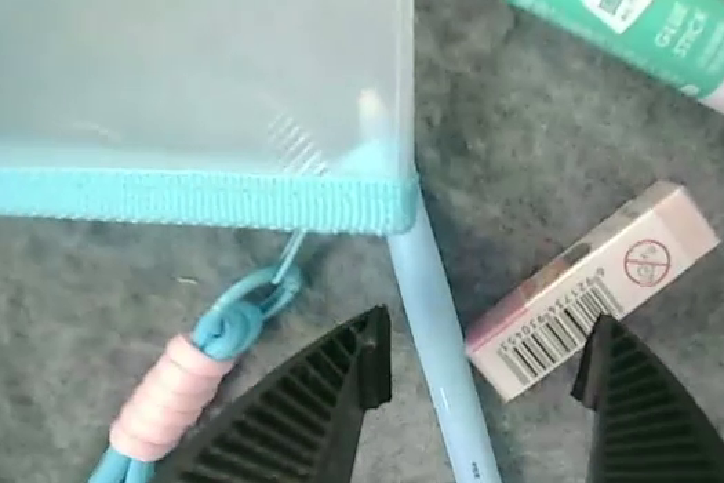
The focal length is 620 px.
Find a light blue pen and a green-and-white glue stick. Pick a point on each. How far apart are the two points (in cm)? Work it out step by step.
Light blue pen: pixel (451, 384), depth ≈ 14.6 cm
Green-and-white glue stick: pixel (610, 4), depth ≈ 12.7 cm
Offset across the image ≈ 8.8 cm
Depth offset = 14.6 - 12.7 = 1.9 cm
Distance = √(offset across the image² + depth offset²) = √(8.8² + 1.9²) = 9.0 cm
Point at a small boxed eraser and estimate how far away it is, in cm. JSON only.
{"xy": [592, 291], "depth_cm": 13.7}
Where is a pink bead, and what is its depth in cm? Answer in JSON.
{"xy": [170, 389], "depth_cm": 14.4}
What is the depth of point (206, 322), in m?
0.14
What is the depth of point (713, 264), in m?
0.15
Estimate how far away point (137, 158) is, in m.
0.15
